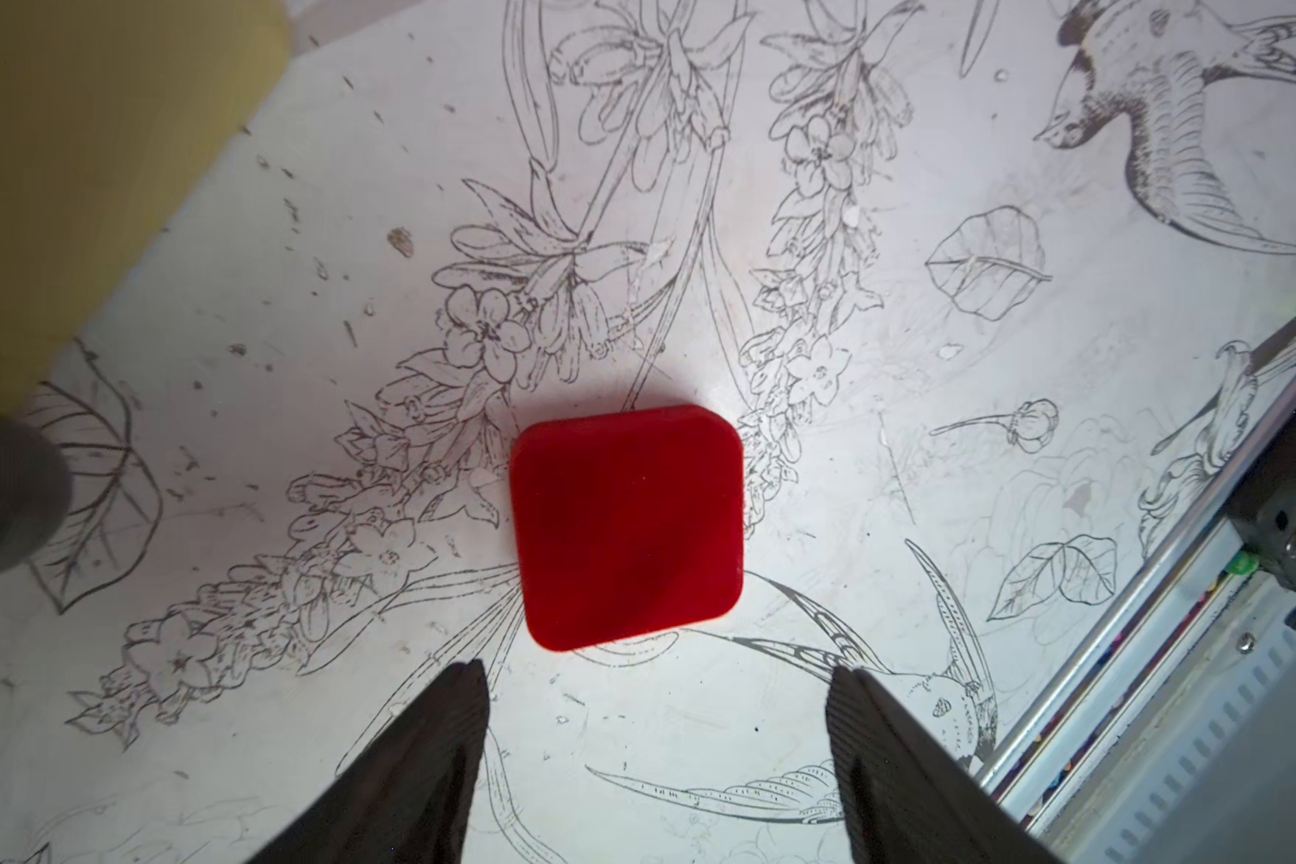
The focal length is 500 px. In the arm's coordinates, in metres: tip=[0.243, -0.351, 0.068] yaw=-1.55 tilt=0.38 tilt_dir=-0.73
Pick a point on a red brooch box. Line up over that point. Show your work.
Red brooch box: at (626, 526)
Going straight down, the gripper lands at: (629, 601)
Offset right in the image ≈ -0.001 m
Offset up in the image ≈ 0.020 m
Image right, in the arm's axes = (cos(yaw), sin(yaw)) = (cos(-1.55), sin(-1.55)) = (0.021, -1.000)
Image up, in the arm's axes = (-sin(yaw), cos(yaw)) = (1.000, 0.021)
Move = offset right × image right + offset up × image up = -0.001 × (0.021, -1.000) + 0.020 × (1.000, 0.021) = (0.020, 0.001) m
New position = tip + move = (0.243, -0.351) + (0.020, 0.001) = (0.263, -0.350) m
Distance to move = √(0.020² + 0.001²) = 0.02002 m
Lined up before moving (within 0.02 m)? 0.02002 ≥ 0.02, so no
